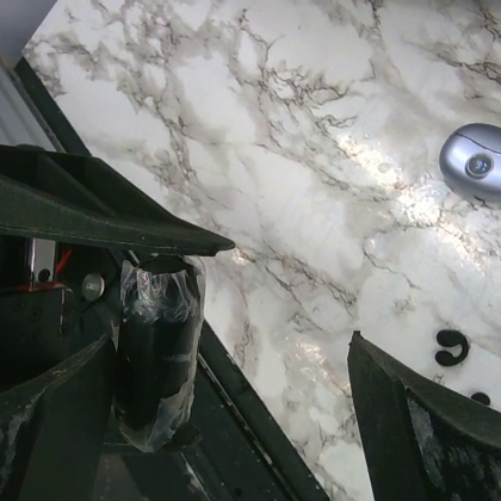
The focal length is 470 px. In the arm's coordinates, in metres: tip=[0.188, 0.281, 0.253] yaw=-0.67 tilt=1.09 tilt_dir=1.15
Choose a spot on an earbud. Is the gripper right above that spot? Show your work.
Earbud: pixel (447, 339)
Where the gripper would land: (375, 357)
Gap right in the picture: about 0.053 m
Gap up in the picture: about 0.012 m
Picture right, in the arm's axes = (cos(yaw), sin(yaw)) = (cos(-0.67), sin(-0.67)) = (0.784, -0.621)
Picture up, in the arm's axes = (-sin(yaw), cos(yaw)) = (0.621, 0.784)
Move = gap right * picture right + gap up * picture up = 0.053 * (0.784, -0.621) + 0.012 * (0.621, 0.784) = (0.049, -0.024) m
Goal = tip + move = (0.188, 0.281) + (0.049, -0.024) = (0.237, 0.257) m
Distance to move = sqrt(0.049^2 + (-0.024)^2) = 0.055 m
Lined up (within 0.02 m)? 0.055 >= 0.02, so no
